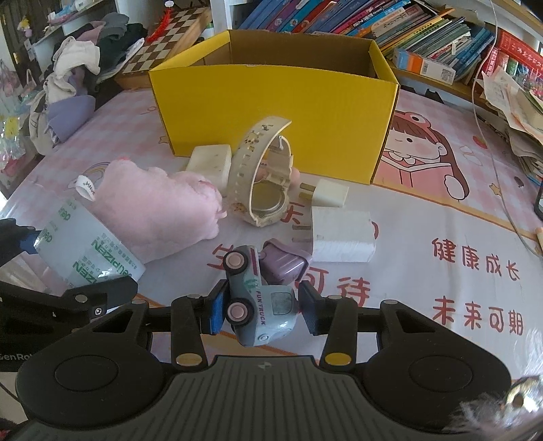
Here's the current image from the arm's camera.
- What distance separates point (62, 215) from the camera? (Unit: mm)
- Around 124 mm.
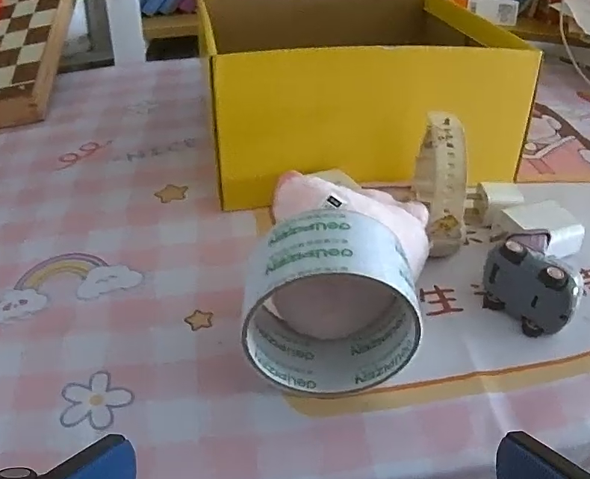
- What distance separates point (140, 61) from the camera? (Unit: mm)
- Around 683 mm.
